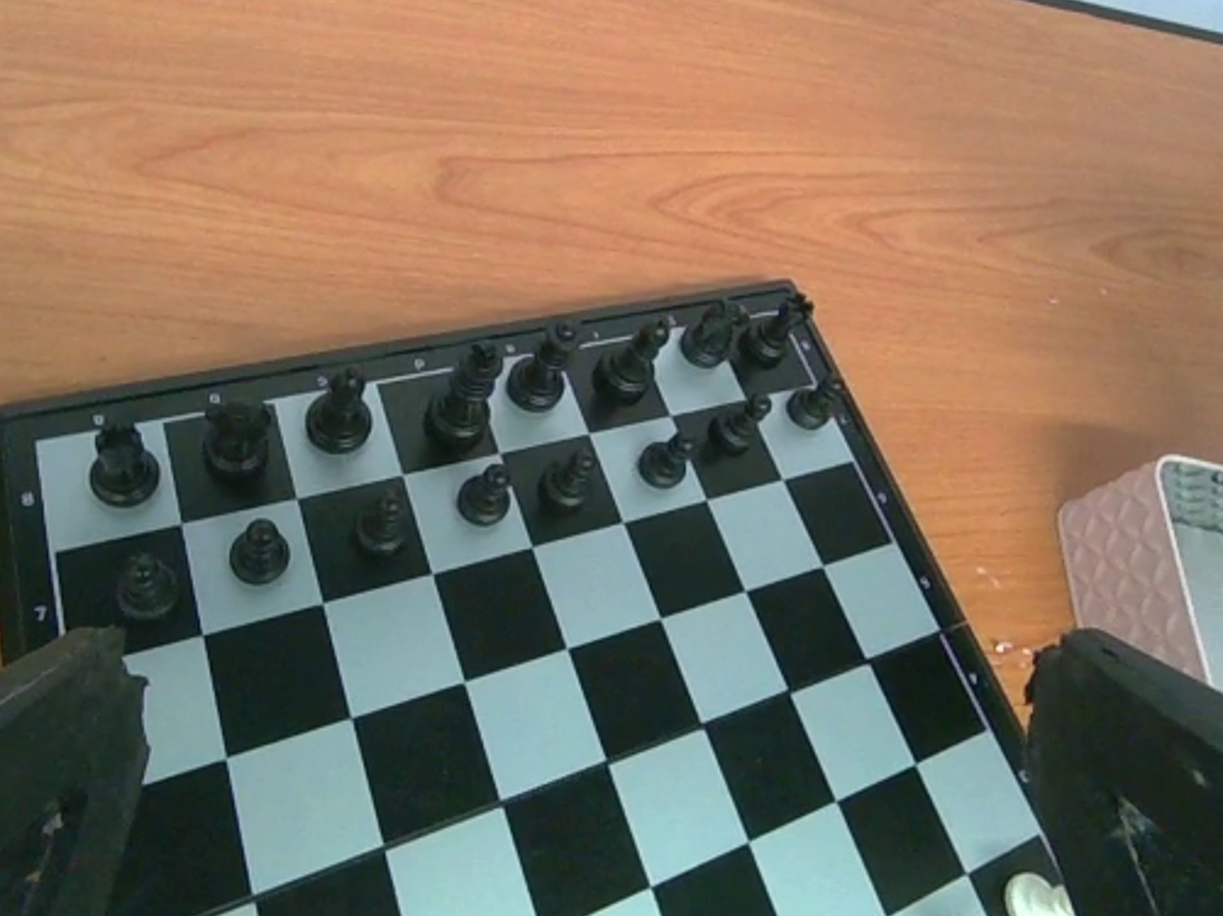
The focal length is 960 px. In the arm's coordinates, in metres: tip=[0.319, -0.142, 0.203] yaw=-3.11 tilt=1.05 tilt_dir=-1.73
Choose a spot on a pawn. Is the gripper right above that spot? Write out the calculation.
Pawn: pixel (665, 460)
Going straight down, the gripper lands at: (365, 861)
Gap right in the picture ≈ 0.081 m
Gap up in the picture ≈ 0.117 m
Picture right, in the arm's axes = (cos(yaw), sin(yaw)) = (cos(-3.11), sin(-3.11)) = (-1.000, -0.032)
Picture up, in the arm's axes = (-sin(yaw), cos(yaw)) = (0.032, -1.000)
Move = gap right * picture right + gap up * picture up = 0.081 * (-1.000, -0.032) + 0.117 * (0.032, -1.000) = (-0.077, -0.120) m
Target = tip + move = (0.319, -0.142) + (-0.077, -0.120) = (0.242, -0.262) m
Distance to move = sqrt((-0.077)^2 + (-0.120)^2) = 0.143 m
Lined up (within 0.02 m)? 0.143 >= 0.02, so no
